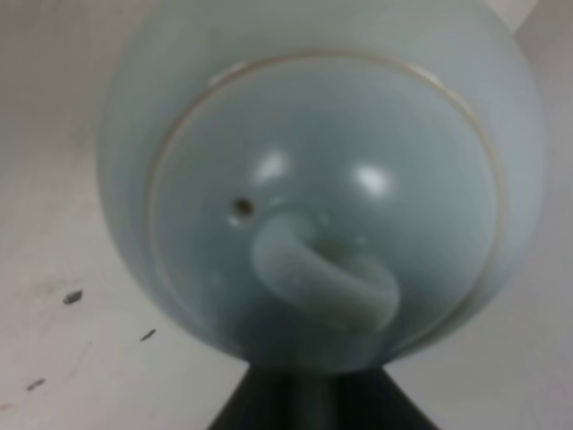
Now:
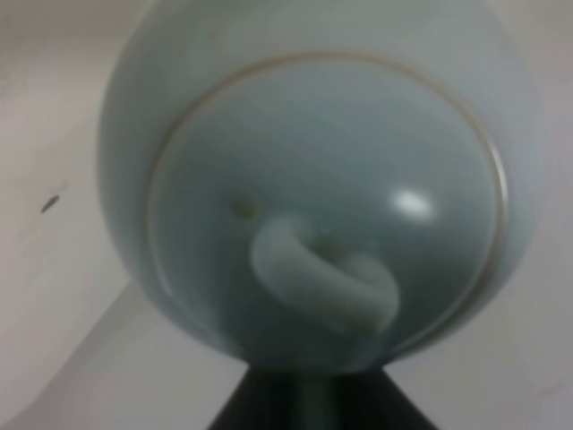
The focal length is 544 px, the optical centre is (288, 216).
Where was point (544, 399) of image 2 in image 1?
out of view
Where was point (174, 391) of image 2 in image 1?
out of view
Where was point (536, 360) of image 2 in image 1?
out of view
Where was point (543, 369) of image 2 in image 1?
out of view
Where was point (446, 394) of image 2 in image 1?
out of view
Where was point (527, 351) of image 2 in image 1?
out of view
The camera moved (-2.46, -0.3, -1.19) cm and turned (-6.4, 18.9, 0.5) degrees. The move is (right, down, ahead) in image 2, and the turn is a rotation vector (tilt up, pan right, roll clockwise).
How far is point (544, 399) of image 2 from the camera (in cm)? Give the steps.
Same point in image 1: out of view, so can't triangulate
Depth ≈ 42.7 cm
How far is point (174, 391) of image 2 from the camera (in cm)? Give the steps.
Same point in image 1: out of view, so can't triangulate
Depth ≈ 52.0 cm
